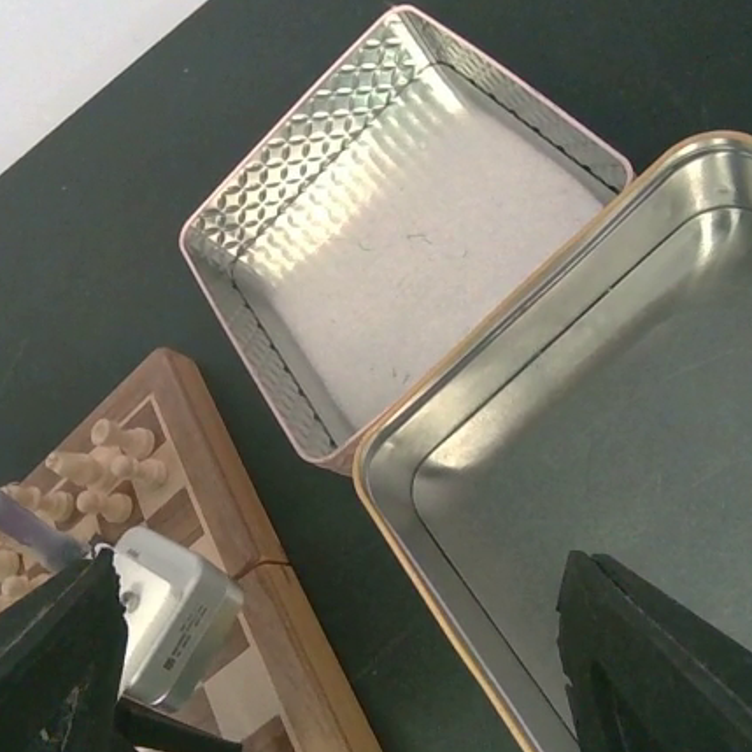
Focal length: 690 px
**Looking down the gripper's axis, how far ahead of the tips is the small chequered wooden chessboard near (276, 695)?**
Around 120 millimetres

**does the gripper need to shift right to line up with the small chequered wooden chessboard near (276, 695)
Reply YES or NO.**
NO

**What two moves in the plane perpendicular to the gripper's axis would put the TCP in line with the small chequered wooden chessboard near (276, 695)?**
Left: 23 millimetres; down: 177 millimetres

